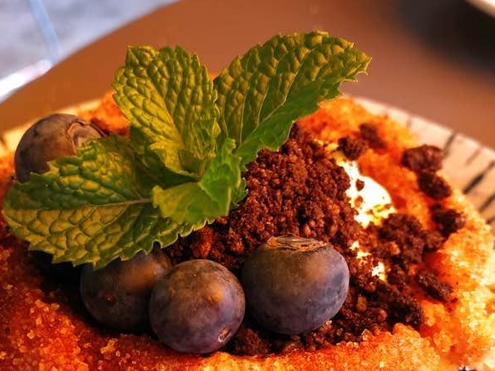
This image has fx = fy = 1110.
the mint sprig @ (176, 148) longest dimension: 2.3 inches
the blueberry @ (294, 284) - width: 0.6 inches
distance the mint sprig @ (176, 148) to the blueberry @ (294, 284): 1.2 inches
